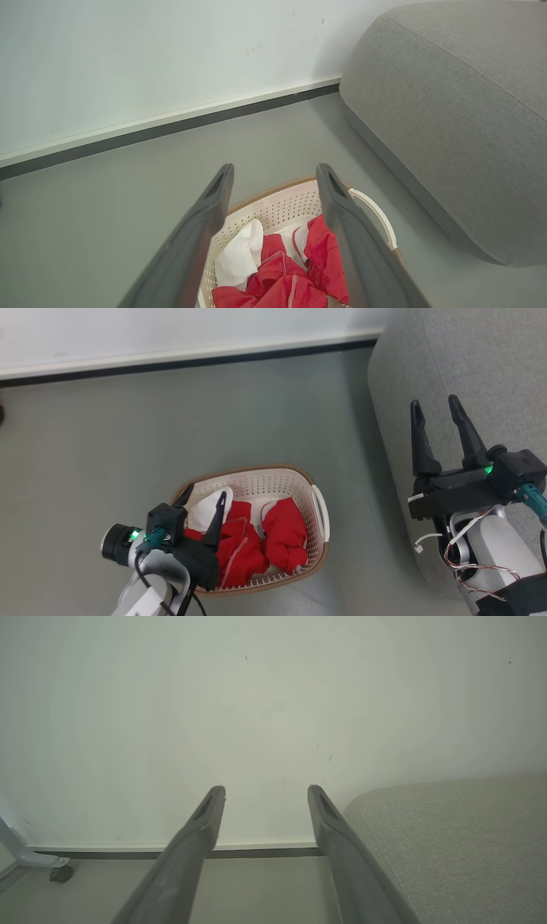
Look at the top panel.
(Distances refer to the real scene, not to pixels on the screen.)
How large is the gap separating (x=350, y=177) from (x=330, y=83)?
33.4 centimetres

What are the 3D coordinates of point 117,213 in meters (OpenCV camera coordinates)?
(-0.345, 0.110, 0.446)

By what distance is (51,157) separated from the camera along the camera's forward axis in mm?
468

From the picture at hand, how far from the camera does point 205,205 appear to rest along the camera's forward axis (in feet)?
0.268

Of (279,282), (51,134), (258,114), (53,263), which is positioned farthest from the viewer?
(258,114)

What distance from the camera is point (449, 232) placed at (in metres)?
0.425

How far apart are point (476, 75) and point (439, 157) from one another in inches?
5.75

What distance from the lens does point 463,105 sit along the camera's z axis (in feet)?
1.062

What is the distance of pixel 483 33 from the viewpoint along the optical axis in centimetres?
33.4

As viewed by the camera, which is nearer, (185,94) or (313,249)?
(313,249)

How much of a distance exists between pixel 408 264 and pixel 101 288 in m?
0.620

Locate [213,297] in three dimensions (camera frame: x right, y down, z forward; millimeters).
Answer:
(-86, 195, 292)

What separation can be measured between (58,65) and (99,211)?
303mm

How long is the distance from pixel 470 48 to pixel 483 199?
259 mm

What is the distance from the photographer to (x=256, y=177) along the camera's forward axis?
528 millimetres

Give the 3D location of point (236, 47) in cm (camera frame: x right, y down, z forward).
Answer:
(-8.8, -27.5, 47.8)

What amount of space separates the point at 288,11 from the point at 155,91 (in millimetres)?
366

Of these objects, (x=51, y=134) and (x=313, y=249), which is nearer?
(x=313, y=249)

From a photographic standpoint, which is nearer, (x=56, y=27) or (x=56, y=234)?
(x=56, y=27)

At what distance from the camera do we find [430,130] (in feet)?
1.229

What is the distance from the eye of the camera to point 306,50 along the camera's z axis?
0.563 m

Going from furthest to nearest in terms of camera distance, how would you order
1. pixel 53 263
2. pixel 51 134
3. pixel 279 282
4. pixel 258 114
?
pixel 258 114, pixel 51 134, pixel 53 263, pixel 279 282

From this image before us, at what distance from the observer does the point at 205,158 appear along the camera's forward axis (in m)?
0.547
